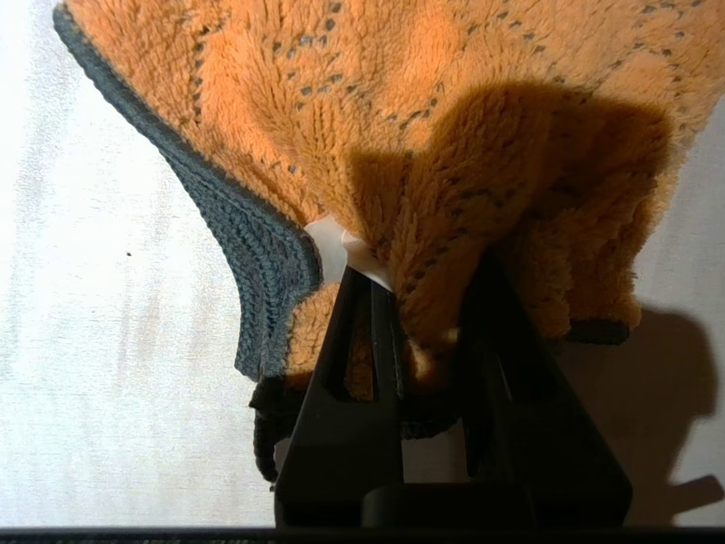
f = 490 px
pixel (306, 342) depth: 127 millimetres
estimated depth of pixel (121, 342): 147 millimetres
pixel (649, 489) z-depth: 145 millimetres
